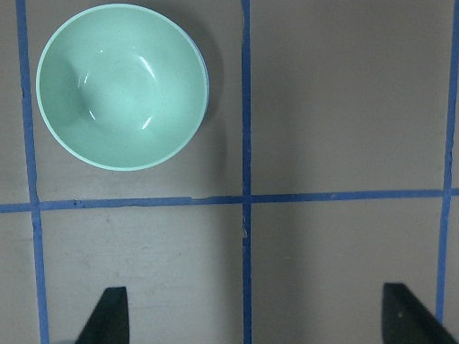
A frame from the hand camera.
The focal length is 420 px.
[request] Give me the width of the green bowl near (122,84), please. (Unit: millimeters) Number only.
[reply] 155
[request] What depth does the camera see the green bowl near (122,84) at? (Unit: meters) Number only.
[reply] 0.449
